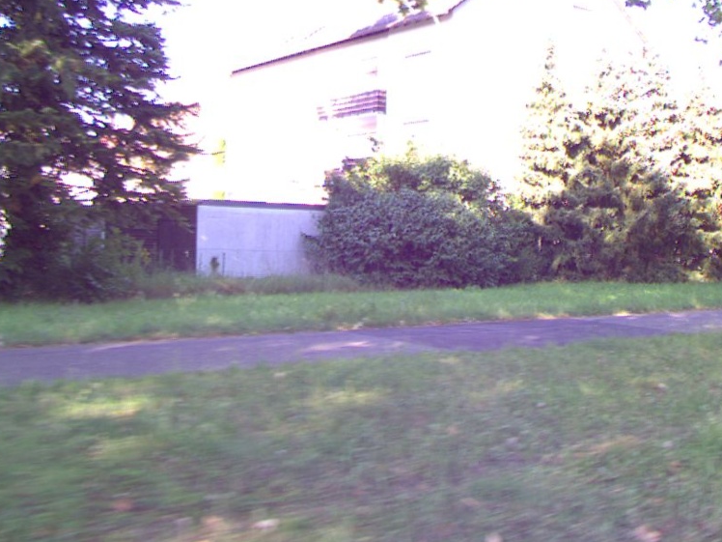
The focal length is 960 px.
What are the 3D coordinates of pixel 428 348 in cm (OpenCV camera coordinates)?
(70, 77, 991)

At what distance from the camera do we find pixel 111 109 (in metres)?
19.0

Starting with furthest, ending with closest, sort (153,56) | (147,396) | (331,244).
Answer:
(331,244) > (153,56) > (147,396)

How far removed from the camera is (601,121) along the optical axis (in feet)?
118

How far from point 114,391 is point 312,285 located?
60.9 feet

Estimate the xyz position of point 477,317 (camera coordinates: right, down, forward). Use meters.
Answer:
(1.84, 0.70, 15.07)

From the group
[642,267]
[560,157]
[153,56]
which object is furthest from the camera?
[642,267]

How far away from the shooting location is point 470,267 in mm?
27984

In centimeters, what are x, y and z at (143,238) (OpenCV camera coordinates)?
(-625, -90, 2766)

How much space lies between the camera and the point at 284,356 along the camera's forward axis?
9822 millimetres

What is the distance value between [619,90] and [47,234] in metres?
23.1

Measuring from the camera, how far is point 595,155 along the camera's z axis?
118 ft

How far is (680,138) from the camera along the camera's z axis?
37.4 m

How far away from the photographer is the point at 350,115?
42997mm

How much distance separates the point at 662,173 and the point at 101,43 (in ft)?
72.0

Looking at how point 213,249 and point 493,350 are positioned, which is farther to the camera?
point 213,249

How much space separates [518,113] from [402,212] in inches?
390

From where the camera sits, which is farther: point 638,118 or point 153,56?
point 638,118

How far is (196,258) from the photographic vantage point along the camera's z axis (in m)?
28.6

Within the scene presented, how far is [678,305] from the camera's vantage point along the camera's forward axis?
18.6 metres

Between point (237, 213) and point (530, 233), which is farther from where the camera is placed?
point (530, 233)

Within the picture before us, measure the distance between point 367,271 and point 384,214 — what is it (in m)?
1.65

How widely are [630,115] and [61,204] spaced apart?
24382 millimetres
